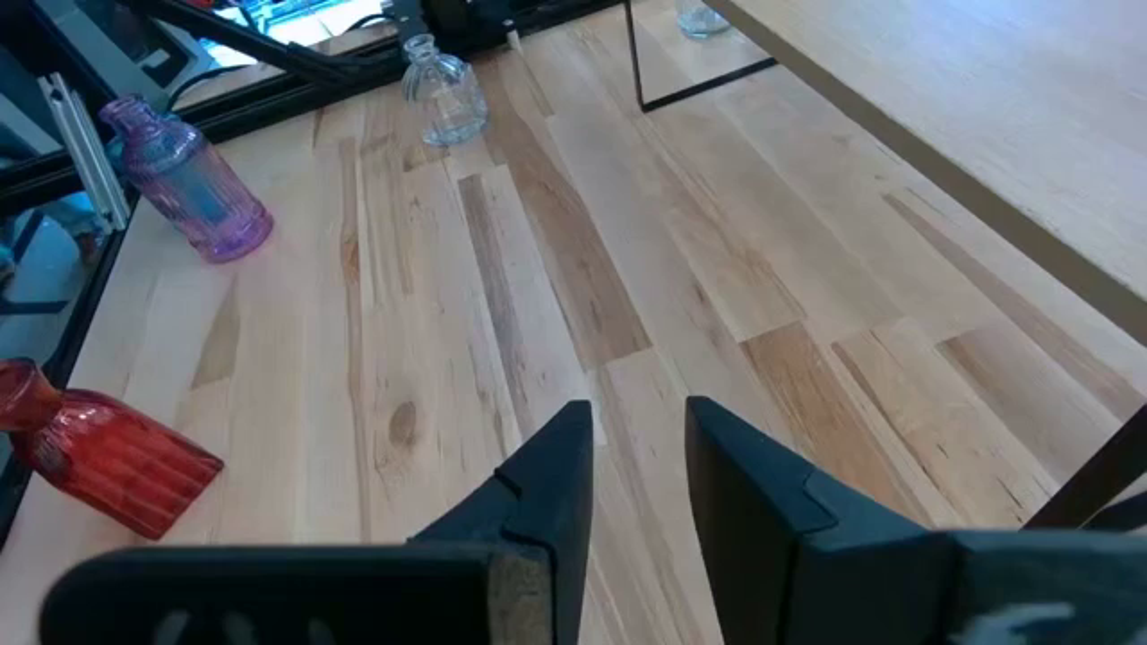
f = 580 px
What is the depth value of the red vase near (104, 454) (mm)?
The camera is 295 millimeters from the red vase near (104, 454).
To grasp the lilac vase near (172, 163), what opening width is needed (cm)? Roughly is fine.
Looks like 6 centimeters.
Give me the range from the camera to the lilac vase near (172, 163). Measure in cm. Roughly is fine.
The depth is 42 centimeters.
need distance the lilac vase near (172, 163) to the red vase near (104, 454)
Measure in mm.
It's about 233 millimeters.
